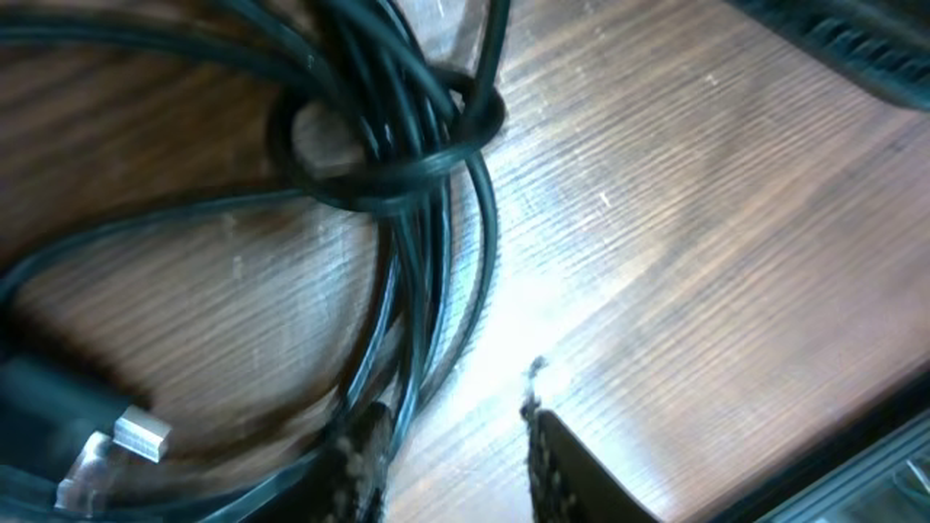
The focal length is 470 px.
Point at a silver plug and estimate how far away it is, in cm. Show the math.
Pixel: (128, 433)
Opposite edges: (115, 419), (167, 445)
Size in pixels = √((167 - 115)² + (445 - 419)²) = 58 px
Physical size ≈ 1.4 cm
Depth = focal length × physical size / size in pixels = 470 × 1.4 / 58 = 11.3 cm
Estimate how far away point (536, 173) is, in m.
0.13
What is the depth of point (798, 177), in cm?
16.3
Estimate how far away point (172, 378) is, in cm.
11.9
